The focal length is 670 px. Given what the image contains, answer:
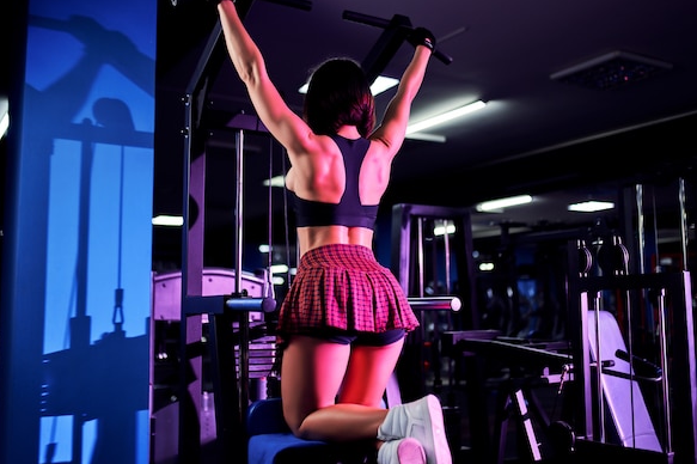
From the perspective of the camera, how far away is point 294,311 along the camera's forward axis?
5.37 ft

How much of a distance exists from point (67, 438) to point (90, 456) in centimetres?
11

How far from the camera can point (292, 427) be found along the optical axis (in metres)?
1.66

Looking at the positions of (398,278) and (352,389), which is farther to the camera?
(398,278)

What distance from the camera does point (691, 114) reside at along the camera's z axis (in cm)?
650

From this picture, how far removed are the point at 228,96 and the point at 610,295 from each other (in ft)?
32.8

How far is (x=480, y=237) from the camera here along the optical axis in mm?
17015

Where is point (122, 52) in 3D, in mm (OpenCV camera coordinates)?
(-882, -703, 2617)

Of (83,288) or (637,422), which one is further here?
(637,422)

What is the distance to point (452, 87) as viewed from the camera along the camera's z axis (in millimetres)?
5718

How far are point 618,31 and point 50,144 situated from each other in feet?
12.3

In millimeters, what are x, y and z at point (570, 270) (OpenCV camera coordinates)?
(919, 160, 2774)

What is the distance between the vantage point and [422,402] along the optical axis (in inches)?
57.1

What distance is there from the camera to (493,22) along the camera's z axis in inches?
174

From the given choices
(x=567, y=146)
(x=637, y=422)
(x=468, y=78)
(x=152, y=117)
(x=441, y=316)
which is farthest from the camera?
(x=441, y=316)

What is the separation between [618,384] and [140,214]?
240cm

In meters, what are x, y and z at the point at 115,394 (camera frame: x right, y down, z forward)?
(-0.85, 0.59, 2.46)

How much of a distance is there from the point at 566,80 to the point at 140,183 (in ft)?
13.3

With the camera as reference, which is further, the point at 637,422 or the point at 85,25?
the point at 637,422

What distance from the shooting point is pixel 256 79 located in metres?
1.76

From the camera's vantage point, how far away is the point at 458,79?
5503 mm

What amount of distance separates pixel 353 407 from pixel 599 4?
11.4 feet

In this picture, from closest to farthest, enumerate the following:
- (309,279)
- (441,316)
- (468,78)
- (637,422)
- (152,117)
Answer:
(309,279) → (152,117) → (637,422) → (468,78) → (441,316)
